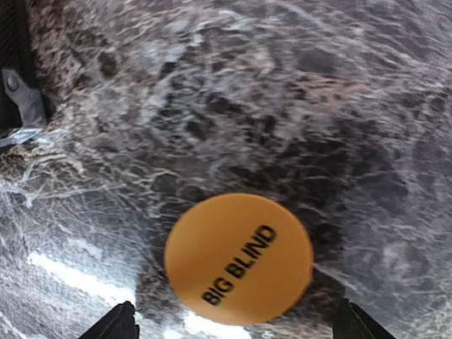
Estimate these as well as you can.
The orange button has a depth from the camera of 0.091 m.
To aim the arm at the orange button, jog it 0.001 m to the right and 0.025 m up.
